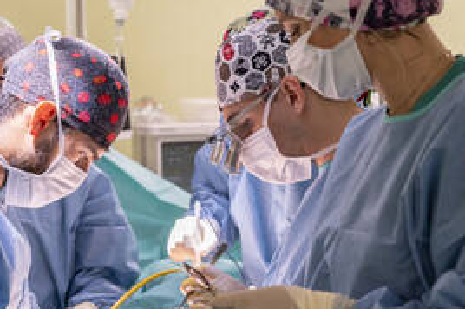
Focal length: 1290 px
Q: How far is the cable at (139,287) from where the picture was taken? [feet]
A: roughly 8.4 ft
